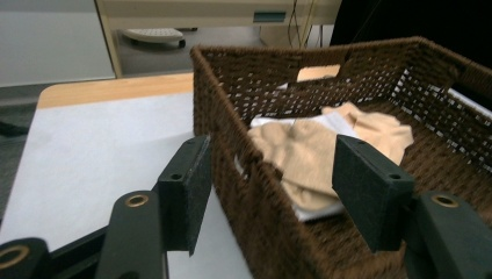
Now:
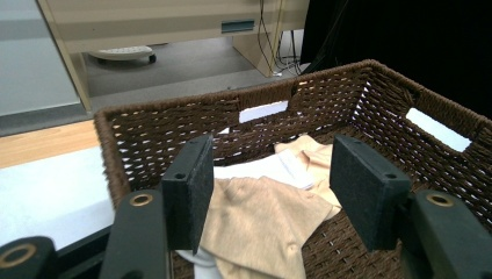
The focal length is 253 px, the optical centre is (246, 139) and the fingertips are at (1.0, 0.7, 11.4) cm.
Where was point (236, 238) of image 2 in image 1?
[300, 166]
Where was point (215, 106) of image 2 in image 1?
[281, 60]
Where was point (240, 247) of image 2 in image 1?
[304, 172]
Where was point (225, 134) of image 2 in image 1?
[284, 89]
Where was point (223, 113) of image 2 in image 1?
[286, 68]
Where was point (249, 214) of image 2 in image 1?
[311, 148]
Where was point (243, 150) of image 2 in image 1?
[293, 109]
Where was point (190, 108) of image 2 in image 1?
[262, 58]
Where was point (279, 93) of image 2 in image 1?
[334, 57]
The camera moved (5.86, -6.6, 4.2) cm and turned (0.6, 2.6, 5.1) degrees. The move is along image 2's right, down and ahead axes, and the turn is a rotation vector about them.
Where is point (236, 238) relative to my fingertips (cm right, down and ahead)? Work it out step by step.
In image 1: (300, 166)
Lens distortion: small
With the camera's turn undone = (300, 166) rotated by (-0.6, -2.6, -5.1) degrees = (290, 164)
Shift in y = 164 - 238 = -74 px
Pixels from centre = 164 - 139 = 25 px
Depth = (focal length · move down - pixels from centre · move ahead) / shift = (253 · (-6.6) - 25 · 4.2) / (-74) = (-1669.8 - 105) / (-74) = -1774.8 / (-74) = 24.0 cm
Right of the camera = (x - centre x) · depth / focal length = (236 - 246) · 24.0 / 253 = -0.9 cm
Down from the camera = (y - centre y) · depth / focal length = (238 - 139) · 24.0 / 253 = 9.4 cm
Offset = (right, down, depth) - fingertips = (-0.9, 9.4, 24.0) - (1.0, 0.7, 11.4) = (-1.9, 8.7, 12.6) cm
Would the fingertips close on that exact spot? no
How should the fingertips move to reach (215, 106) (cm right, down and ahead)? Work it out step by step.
In image 1: (281, 60)
Lens distortion: small
With the camera's turn undone = (281, 60) rotated by (-0.6, -2.6, -5.1) degrees = (262, 61)
Shift in x = 262 - 215 = 47 px
Pixels from centre = 262 - 246 = 16 px
Depth = (focal length · move right - pixels from centre · move ahead) / shift = (253 · 5.86 - 16 · 4.2) / 47 = (1482.58 - 67.2) / 47 = 1415.38 / 47 = 30.1 cm
Right of the camera = (x - centre x) · depth / focal length = (215 - 246) · 30.1 / 253 = -3.7 cm
Down from the camera = (y - centre y) · depth / focal length = (106 - 139) · 30.1 / 253 = -3.9 cm
Offset = (right, down, depth) - fingertips = (-3.7, -3.9, 30.1) - (1.0, 0.7, 11.4) = (-4.7, -4.6, 18.7) cm
Would the fingertips close on that exact spot? no
